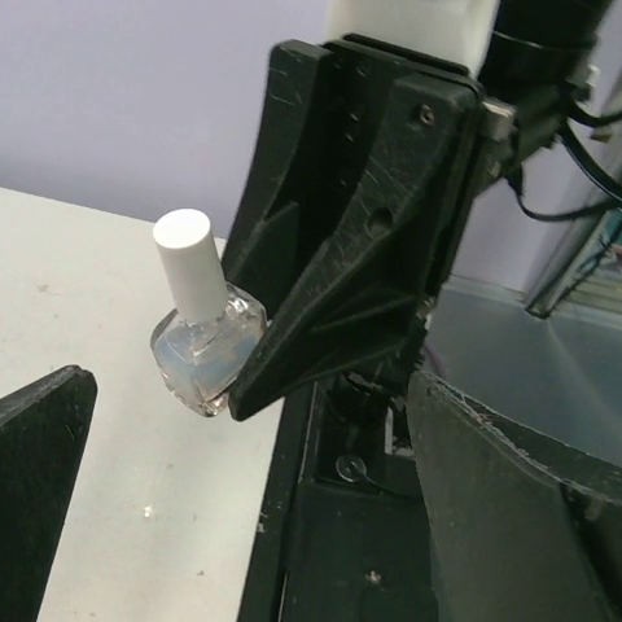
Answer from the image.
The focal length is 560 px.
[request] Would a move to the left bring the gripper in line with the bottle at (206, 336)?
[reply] yes
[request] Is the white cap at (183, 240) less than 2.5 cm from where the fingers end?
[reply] no
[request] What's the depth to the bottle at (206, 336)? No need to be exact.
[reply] 17 cm
